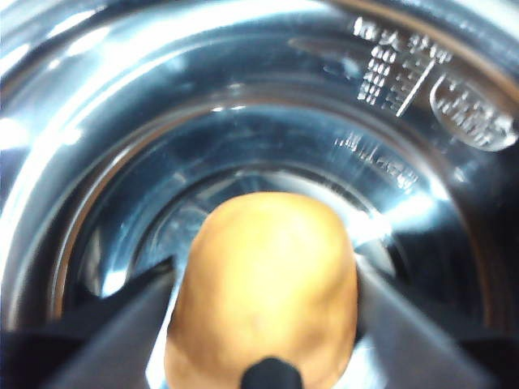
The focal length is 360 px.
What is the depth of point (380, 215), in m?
0.156
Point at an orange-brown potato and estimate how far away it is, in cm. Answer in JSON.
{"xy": [264, 275], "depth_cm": 9.0}
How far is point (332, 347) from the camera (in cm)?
9.9
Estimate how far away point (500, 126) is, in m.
0.108
